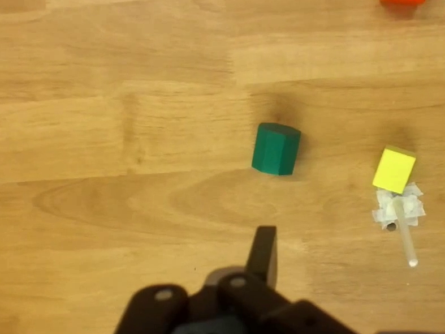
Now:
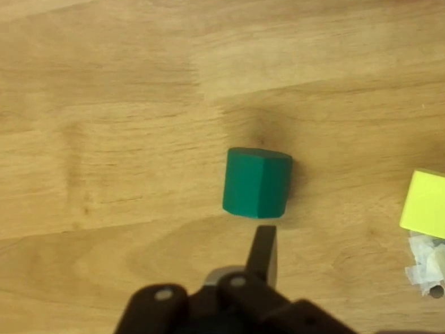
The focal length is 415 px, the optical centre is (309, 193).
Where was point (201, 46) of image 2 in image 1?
[236, 44]
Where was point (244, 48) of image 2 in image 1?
[269, 49]
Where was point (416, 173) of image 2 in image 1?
[386, 150]
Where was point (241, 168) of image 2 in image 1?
[268, 141]
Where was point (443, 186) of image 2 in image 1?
[403, 159]
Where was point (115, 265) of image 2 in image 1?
[160, 201]
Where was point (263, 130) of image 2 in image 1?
[280, 110]
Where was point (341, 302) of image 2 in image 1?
[327, 232]
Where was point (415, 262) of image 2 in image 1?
[379, 207]
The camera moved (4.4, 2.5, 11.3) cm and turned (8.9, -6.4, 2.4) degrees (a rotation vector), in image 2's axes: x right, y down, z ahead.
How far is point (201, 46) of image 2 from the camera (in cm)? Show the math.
Match in image 1: (236, 44)
Lens distortion: small
Without the rotation = (236, 44) rotated by (-8.9, 6.4, -2.4) degrees = (281, 117)
Shift in x = 281 - 201 = 80 px
Pixels from centre = 281 - 309 = -28 px
Depth = (focal length * move right - pixels from centre * move ahead) / shift = (415 * 4.4 - (-28) * 11.3) / 80 = (1826 - (-316.4)) / 80 = 2142.4 / 80 = 26.8 cm
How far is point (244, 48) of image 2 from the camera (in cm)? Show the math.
Match in image 1: (269, 49)
Lens distortion: small
Without the rotation = (269, 49) rotated by (-8.9, 6.4, -2.4) degrees = (312, 119)
Shift in y = 119 - 48 = 71 px
Pixels from centre = 119 - 193 = -74 px
Depth = (focal length * move down - pixels from centre * move ahead) / shift = (415 * 2.5 - (-74) * 11.3) / 71 = (1037.5 - (-836.2)) / 71 = 1873.7 / 71 = 26.4 cm
